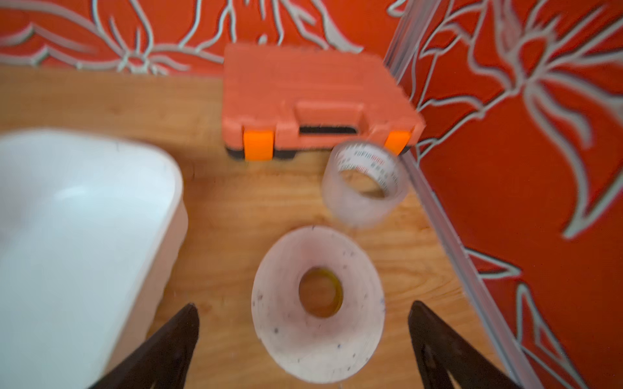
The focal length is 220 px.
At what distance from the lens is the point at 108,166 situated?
0.696ft

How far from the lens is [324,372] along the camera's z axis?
17.6cm

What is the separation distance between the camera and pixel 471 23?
0.30m

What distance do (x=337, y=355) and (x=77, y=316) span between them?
0.20 meters

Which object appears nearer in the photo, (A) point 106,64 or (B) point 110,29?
(B) point 110,29

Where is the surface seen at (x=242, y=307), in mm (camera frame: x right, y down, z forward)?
(-55, 97, 192)

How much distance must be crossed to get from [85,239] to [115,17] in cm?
32.8

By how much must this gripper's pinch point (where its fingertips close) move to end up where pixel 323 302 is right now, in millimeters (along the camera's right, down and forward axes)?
(18, 48, 109)

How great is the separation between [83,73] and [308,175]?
1.211 feet

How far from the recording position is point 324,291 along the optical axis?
0.21 m

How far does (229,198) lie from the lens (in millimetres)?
249

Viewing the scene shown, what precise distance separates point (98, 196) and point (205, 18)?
0.978 feet

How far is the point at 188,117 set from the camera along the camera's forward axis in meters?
0.31

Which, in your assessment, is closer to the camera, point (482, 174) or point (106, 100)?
point (482, 174)

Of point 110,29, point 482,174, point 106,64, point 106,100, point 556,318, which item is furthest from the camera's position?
point 106,64

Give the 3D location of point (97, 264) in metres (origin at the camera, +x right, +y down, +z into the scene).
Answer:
(-0.178, 0.060, 0.187)

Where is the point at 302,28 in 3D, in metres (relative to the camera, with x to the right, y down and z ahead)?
(-0.004, -0.265, 0.384)

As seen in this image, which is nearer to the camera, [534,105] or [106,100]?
[534,105]

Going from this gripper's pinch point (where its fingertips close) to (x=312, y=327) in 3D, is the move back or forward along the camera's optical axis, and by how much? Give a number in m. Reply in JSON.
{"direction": "forward", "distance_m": 0.095}

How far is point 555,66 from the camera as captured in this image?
21.8 centimetres

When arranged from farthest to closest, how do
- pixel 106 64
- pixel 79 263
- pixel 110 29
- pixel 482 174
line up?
pixel 106 64 > pixel 110 29 > pixel 482 174 > pixel 79 263

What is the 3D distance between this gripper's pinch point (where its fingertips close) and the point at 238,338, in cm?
11.9

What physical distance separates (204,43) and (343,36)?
248 mm

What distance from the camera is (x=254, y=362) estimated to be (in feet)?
0.57

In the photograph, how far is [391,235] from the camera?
0.855ft

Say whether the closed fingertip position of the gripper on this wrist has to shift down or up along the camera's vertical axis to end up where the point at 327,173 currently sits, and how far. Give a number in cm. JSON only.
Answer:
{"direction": "up", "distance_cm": 6.8}
